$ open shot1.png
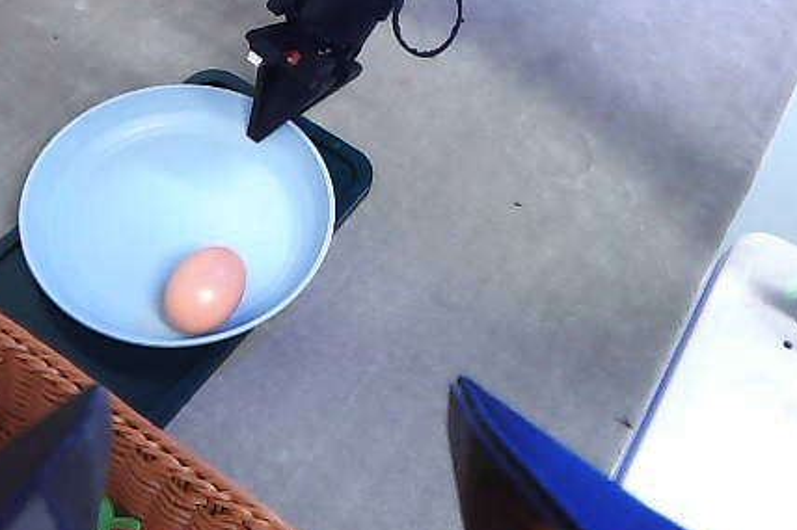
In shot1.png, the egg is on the left.
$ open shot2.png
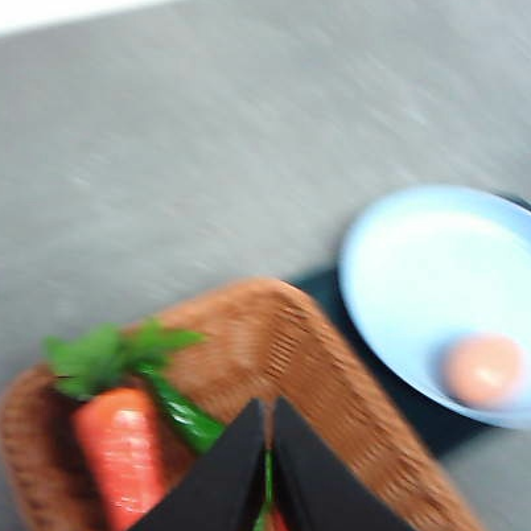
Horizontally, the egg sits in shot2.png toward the right.
